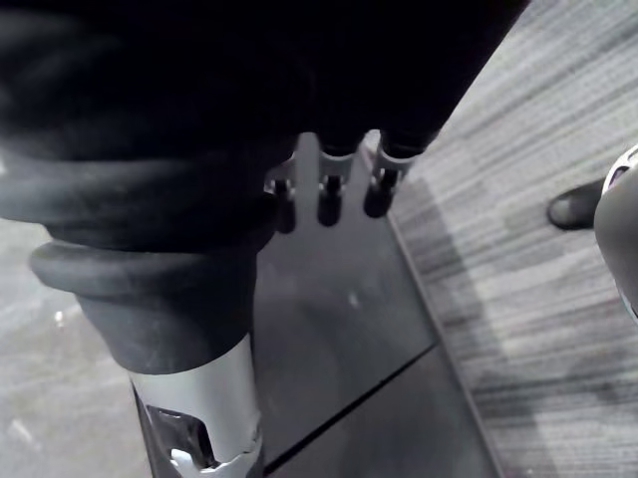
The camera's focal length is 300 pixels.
> Less than 20 cm from the camera: is that where the floor located at (528,179) is?
no
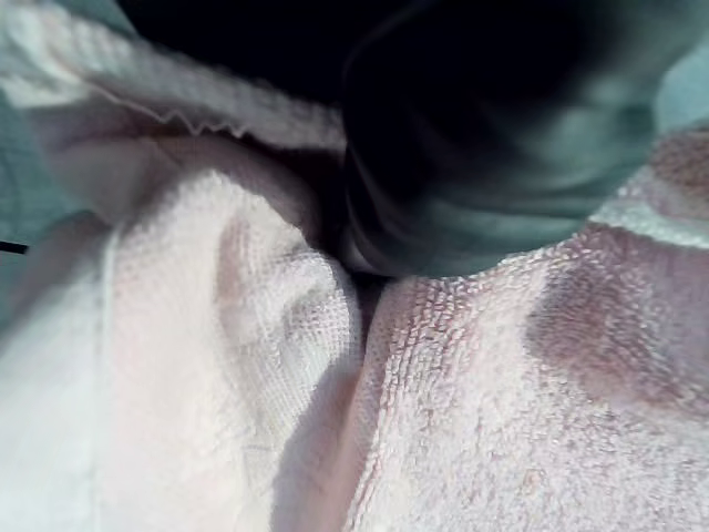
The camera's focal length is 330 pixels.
> Less than 4 cm from the camera: is that where pixel (439,253) is?
no
